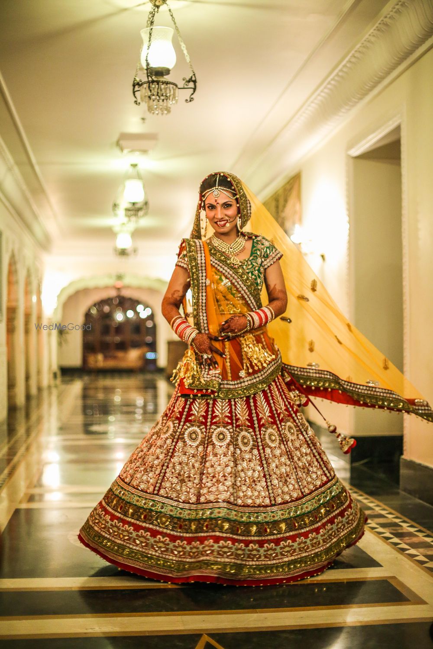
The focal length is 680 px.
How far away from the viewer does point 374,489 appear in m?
5.44

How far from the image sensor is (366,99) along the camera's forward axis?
626 cm

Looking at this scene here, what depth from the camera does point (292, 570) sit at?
311 cm

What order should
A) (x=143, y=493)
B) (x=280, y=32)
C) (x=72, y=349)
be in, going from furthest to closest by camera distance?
(x=72, y=349) > (x=280, y=32) > (x=143, y=493)

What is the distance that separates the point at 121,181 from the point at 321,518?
29.1 feet

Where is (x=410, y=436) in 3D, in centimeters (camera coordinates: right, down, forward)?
(153, 89, 533)

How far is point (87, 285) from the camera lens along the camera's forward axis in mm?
20484

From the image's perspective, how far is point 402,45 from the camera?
5.12 meters

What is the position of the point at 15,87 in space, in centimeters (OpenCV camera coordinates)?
(-202, -239, 680)

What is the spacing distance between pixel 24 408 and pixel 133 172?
461cm

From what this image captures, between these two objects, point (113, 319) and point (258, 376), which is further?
point (113, 319)

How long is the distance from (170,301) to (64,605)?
1.50m

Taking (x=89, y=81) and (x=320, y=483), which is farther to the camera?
(x=89, y=81)

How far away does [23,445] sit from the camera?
7492 millimetres

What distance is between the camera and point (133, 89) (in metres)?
5.04

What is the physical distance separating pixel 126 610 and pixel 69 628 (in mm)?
264

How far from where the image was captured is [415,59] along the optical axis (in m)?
5.17

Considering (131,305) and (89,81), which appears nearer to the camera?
(89,81)

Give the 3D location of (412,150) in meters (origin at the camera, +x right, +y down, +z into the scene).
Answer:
(1.52, -1.36, 5.26)

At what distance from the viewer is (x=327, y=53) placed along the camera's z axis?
5961mm

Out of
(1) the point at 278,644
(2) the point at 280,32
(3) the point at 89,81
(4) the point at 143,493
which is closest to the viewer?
(1) the point at 278,644

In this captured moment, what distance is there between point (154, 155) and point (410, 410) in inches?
272

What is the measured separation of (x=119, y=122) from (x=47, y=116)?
0.85 metres
